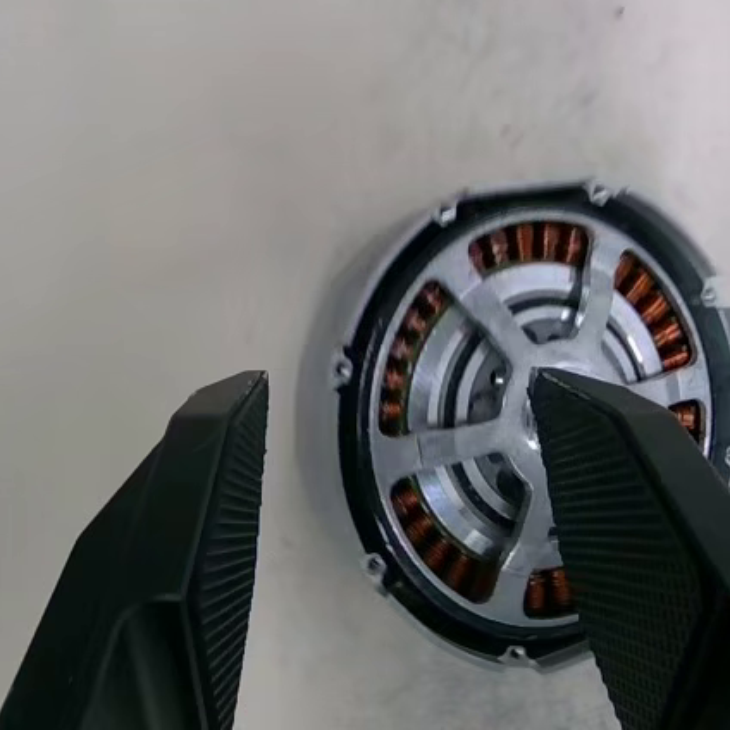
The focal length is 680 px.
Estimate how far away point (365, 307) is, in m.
0.134
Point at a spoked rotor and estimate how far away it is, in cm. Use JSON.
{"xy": [467, 457], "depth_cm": 13.1}
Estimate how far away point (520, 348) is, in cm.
13.2
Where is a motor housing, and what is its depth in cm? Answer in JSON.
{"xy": [364, 419], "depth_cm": 13.1}
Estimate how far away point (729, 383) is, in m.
0.144
